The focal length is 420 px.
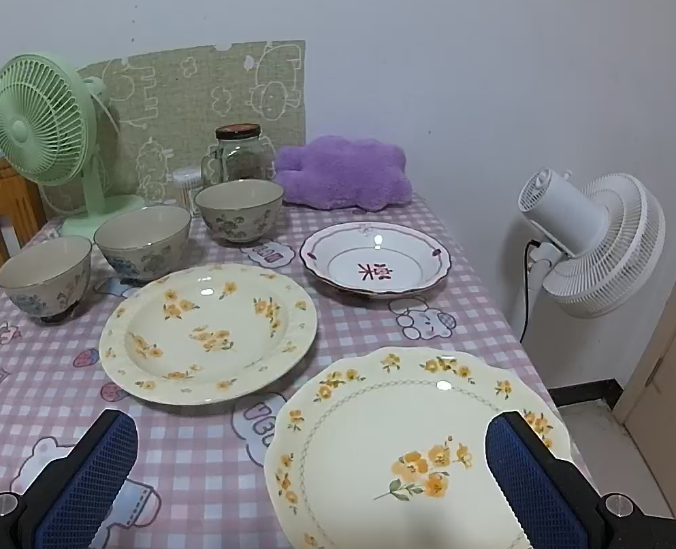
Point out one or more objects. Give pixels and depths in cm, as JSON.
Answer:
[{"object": "red character", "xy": [382, 273], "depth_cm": 50.2}, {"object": "large cream flowered plate", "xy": [209, 333], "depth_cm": 39.6}, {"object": "scalloped cream flowered plate", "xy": [416, 474], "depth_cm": 26.7}, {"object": "white fan", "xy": [593, 243], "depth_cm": 63.4}]

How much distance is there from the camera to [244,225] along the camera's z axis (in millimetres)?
525

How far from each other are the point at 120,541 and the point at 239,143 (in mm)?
553

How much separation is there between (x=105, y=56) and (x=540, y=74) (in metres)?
0.805

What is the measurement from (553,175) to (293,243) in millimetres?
439

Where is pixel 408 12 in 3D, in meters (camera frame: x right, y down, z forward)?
(0.127, -0.452, 0.616)

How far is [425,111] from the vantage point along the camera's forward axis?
0.711 meters

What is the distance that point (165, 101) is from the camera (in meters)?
0.652

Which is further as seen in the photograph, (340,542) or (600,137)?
(600,137)

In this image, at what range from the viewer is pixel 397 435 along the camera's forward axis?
29.6 centimetres

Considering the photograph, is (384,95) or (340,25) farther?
(384,95)

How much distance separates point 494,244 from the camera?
0.864 meters

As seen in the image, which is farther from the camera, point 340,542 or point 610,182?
point 610,182

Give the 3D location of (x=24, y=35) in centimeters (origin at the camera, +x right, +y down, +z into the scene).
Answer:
(-57.6, -46.5, 52.7)

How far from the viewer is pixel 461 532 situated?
223 mm

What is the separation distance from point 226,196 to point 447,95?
43.5 cm

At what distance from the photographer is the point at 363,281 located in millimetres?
485

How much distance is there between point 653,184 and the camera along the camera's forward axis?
815 millimetres
